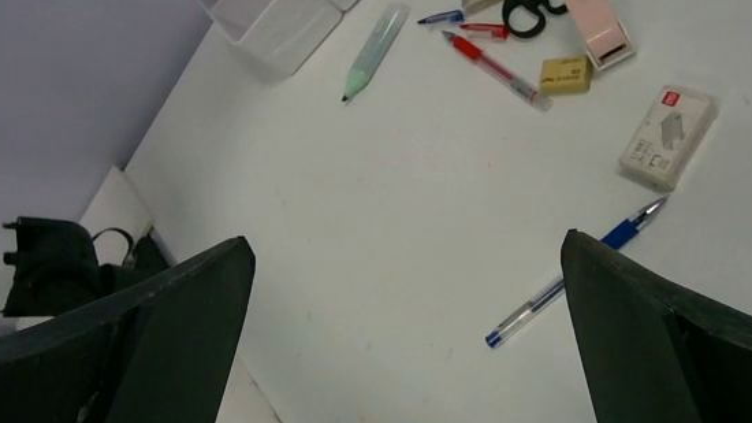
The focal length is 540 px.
Judging by the picture, is the gripper right of the pink eraser or left of it? Left
In the image, should the small white staple box at column 682, row 114 move up or down to reach the pink eraser? Up
If only the gripper can move, must it move right to line up with the small white staple box at column 682, row 114? Yes
